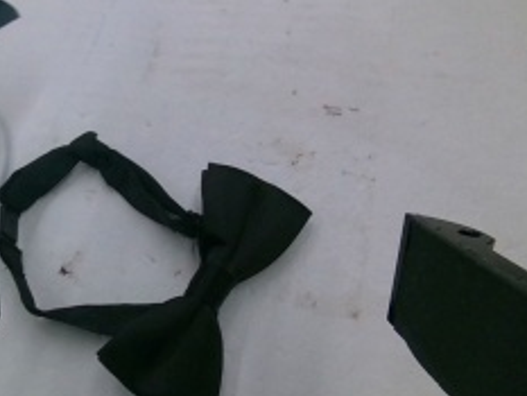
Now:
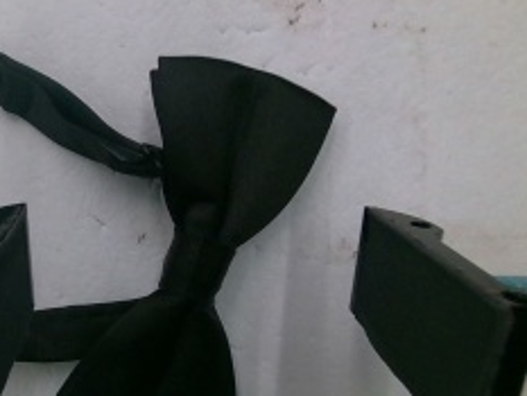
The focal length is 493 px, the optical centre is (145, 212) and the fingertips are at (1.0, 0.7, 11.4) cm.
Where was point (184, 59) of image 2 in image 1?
[223, 167]
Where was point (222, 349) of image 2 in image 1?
[217, 344]
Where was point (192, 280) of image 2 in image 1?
[206, 290]
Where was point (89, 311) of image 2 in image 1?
[132, 307]
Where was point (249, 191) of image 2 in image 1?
[252, 244]
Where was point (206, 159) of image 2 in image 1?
[227, 221]
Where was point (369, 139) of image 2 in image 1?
[333, 235]
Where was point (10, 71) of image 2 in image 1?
[117, 160]
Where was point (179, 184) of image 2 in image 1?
[208, 234]
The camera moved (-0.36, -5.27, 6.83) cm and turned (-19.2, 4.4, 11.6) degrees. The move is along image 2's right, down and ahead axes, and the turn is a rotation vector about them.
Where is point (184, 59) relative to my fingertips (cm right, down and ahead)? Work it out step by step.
In image 1: (223, 167)
Lens distortion: small
Without the rotation = (223, 167) rotated by (19.2, -4.4, -11.6) degrees = (161, -22)
Shift in y = -22 - 59 = -81 px
Pixels from centre = -22 - 212 = -234 px
Depth = (focal length · move down - pixels from centre · move ahead) / shift = (493 · (-5.27) - (-234) · 6.83) / (-81) = (-2598.11 - (-1598.22)) / (-81) = -999.89 / (-81) = 12.3 cm
Right of the camera = (x - centre x) · depth / focal length = (184 - 145) · 12.3 / 493 = 1.0 cm
Down from the camera = (y - centre y) · depth / focal length = (59 - 212) · 12.3 / 493 = -3.8 cm
From the fingertips = (right, down, depth) - fingertips = (1.0, -3.8, 12.3) - (1.0, 0.7, 11.4) = (0.0, -4.5, 0.9) cm
Between the fingers? no
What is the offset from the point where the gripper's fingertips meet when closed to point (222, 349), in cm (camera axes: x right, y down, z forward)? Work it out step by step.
In image 1: (217, 344)
Lens distortion: small
Without the rotation = (217, 344) rotated by (19.2, -4.4, -11.6) degrees = (185, 164)
Shift in y = 164 - 349 = -185 px
Pixels from centre = 164 - 212 = -48 px
Depth = (focal length · move down - pixels from centre · move ahead) / shift = (493 · (-5.27) - (-48) · 6.83) / (-185) = (-2598.11 - (-327.84)) / (-185) = -2270.27 / (-185) = 12.3 cm
Right of the camera = (x - centre x) · depth / focal length = (222 - 145) · 12.3 / 493 = 1.9 cm
Down from the camera = (y - centre y) · depth / focal length = (349 - 212) · 12.3 / 493 = 3.4 cm
From the fingertips = (right, down, depth) - fingertips = (1.9, 3.4, 12.3) - (1.0, 0.7, 11.4) = (0.9, 2.7, 0.9) cm
Between the fingers? no
